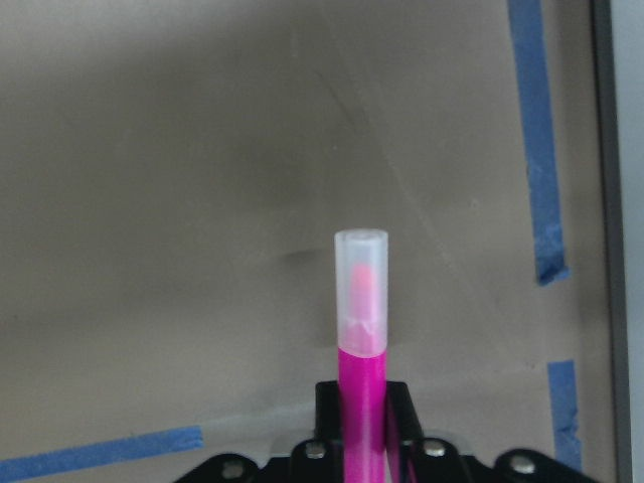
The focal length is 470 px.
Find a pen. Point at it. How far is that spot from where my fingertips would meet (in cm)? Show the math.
Where the fingertips would meet: pixel (360, 410), depth ≈ 16.0 cm
Pen: pixel (360, 249), depth ≈ 13.4 cm
Forward = object depth − fingertip depth = 13.4 − 16.0 = -2.6 cm
Right of the fingertips ≈ -0.2 cm
Down from the fingertips ≈ -5.6 cm
Straight-line distance = √(forward² + right² + down²) = √((-2.6)² + (-0.2)² + (-5.6)²) = 6.2 cm
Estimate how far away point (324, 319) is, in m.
0.170
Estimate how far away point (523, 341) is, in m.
0.173
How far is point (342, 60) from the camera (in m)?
0.150
